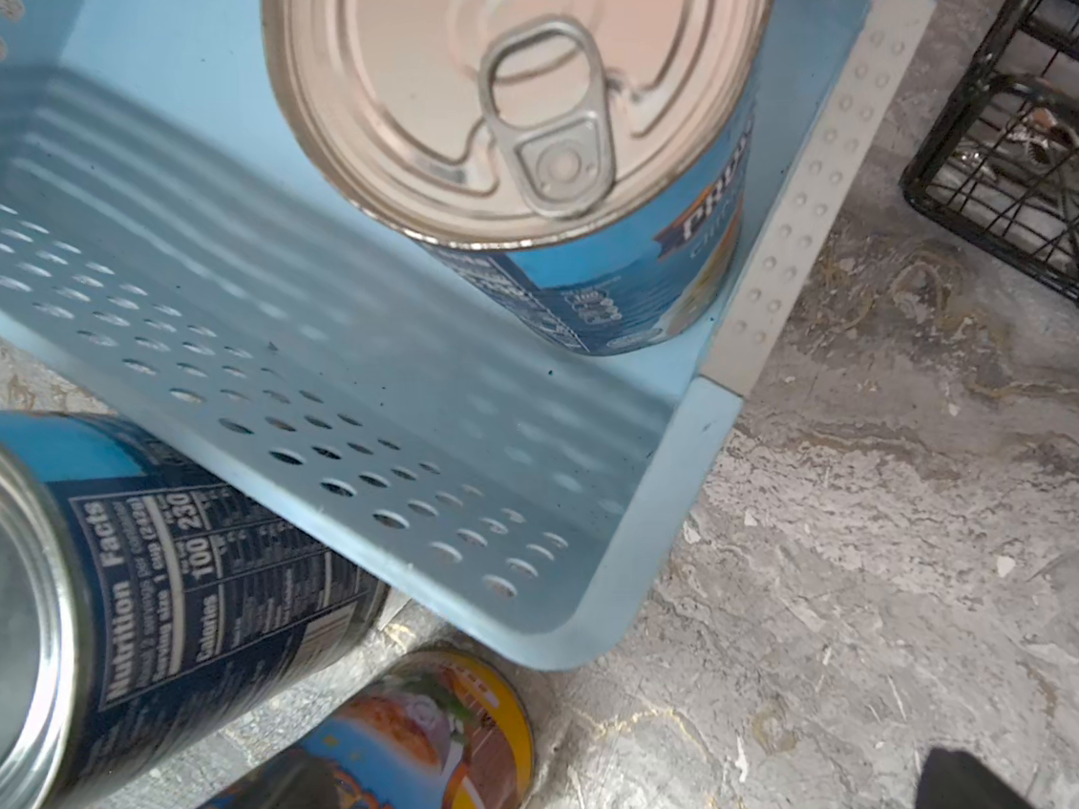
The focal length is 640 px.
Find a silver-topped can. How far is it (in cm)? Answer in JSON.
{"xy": [513, 15], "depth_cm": 10.7}
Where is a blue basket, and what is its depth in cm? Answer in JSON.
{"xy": [80, 179], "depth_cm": 24.2}
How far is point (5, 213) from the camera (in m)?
0.219
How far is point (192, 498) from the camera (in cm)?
14.8
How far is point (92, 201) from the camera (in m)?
0.241
